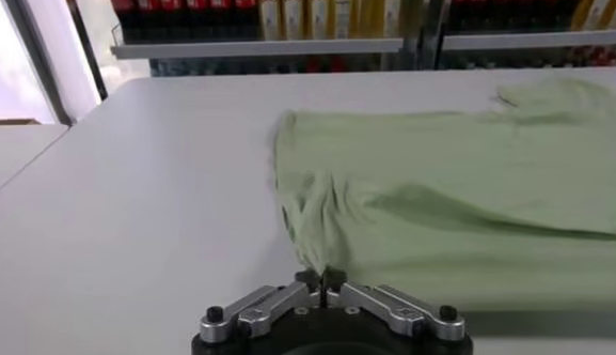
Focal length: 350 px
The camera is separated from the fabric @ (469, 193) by 31.0 cm.
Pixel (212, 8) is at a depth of 101.4 cm.
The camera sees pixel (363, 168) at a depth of 34.7 cm.
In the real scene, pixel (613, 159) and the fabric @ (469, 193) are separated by 16.6 cm, point to point.
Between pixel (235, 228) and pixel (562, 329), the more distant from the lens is pixel (235, 228).
